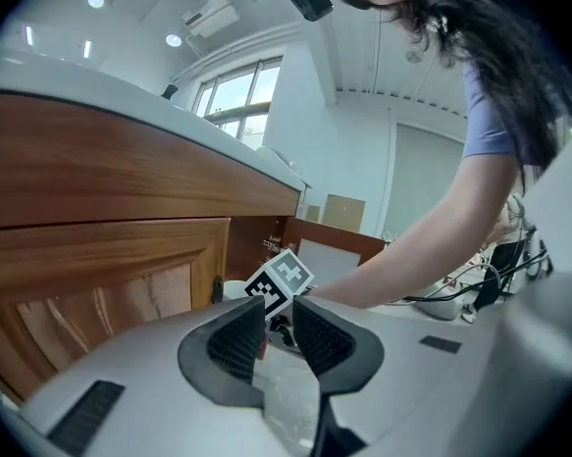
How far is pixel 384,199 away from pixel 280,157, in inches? It's about 88.0 inches.
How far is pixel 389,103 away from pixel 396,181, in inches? It's about 52.9 inches.
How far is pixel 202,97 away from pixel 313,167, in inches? It's about 187.7 inches.
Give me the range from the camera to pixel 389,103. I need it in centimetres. 172.0 centimetres.
